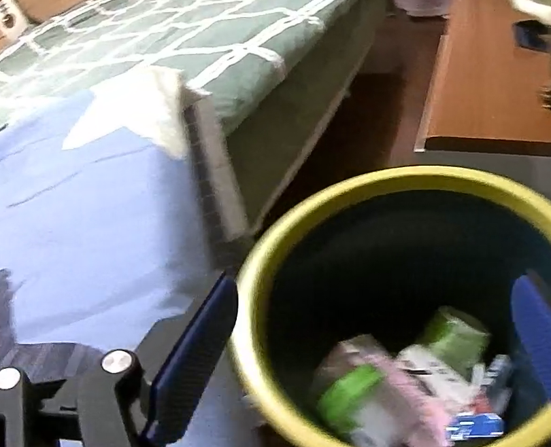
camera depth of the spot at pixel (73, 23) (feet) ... 6.8
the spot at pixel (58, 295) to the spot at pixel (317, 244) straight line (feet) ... 0.6
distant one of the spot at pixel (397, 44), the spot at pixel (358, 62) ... spot at pixel (397, 44)
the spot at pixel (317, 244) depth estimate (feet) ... 1.0
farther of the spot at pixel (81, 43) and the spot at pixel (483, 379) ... spot at pixel (81, 43)
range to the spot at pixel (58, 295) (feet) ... 0.8
